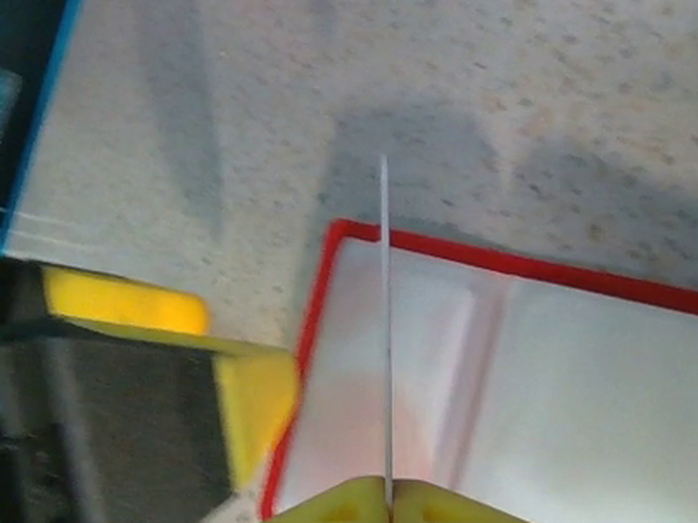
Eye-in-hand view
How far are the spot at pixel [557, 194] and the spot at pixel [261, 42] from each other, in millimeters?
184
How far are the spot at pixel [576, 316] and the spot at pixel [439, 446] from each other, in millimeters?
52
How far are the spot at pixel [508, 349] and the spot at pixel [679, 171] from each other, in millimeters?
60
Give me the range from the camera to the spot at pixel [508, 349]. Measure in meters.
0.172
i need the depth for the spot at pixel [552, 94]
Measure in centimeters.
18.6
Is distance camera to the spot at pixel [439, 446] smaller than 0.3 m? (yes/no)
Yes
